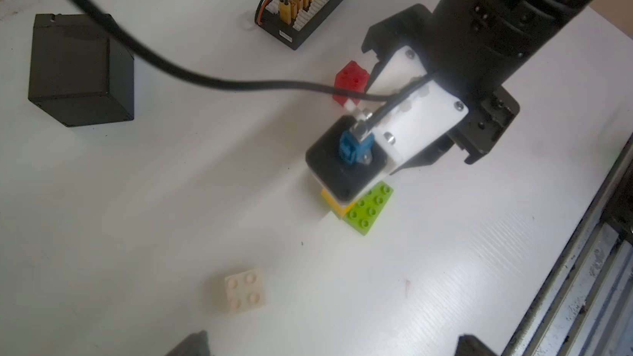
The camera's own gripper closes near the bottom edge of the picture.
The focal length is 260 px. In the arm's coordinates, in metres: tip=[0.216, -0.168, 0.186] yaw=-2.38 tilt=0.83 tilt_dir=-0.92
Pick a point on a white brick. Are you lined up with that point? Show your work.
White brick: pixel (245, 294)
Going straight down, the gripper lands at: (312, 320)
Offset right in the picture ≈ -0.061 m
Offset up in the picture ≈ 0.022 m
Picture right, in the arm's axes = (cos(yaw), sin(yaw)) = (cos(-2.38), sin(-2.38)) = (-0.724, -0.690)
Picture up, in the arm's axes = (-sin(yaw), cos(yaw)) = (0.690, -0.724)
Move = offset right · picture right + offset up · picture up = -0.061 · (-0.724, -0.690) + 0.022 · (0.690, -0.724) = (0.059, 0.026) m
Target = tip + move = (0.216, -0.168) + (0.059, 0.026) = (0.275, -0.142) m
Length of the move = √(0.059² + 0.026²) = 0.064 m
Lined up (within 0.02 m)? 0.064 ≥ 0.02, so no
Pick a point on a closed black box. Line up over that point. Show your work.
Closed black box: pixel (78, 71)
Going straight down, the gripper lands at: (312, 320)
Offset right in the picture ≈ -0.239 m
Offset up in the picture ≈ 0.219 m
Picture right, in the arm's axes = (cos(yaw), sin(yaw)) = (cos(-2.38), sin(-2.38)) = (-0.724, -0.690)
Picture up, in the arm's axes = (-sin(yaw), cos(yaw)) = (0.690, -0.724)
Move = offset right · picture right + offset up · picture up = -0.239 · (-0.724, -0.690) + 0.219 · (0.690, -0.724) = (0.324, 0.006) m
Target = tip + move = (0.216, -0.168) + (0.324, 0.006) = (0.540, -0.162) m
Length of the move = √(0.324² + 0.006²) = 0.324 m
Lined up before moving (within 0.02 m)? 0.324 ≥ 0.02, so no
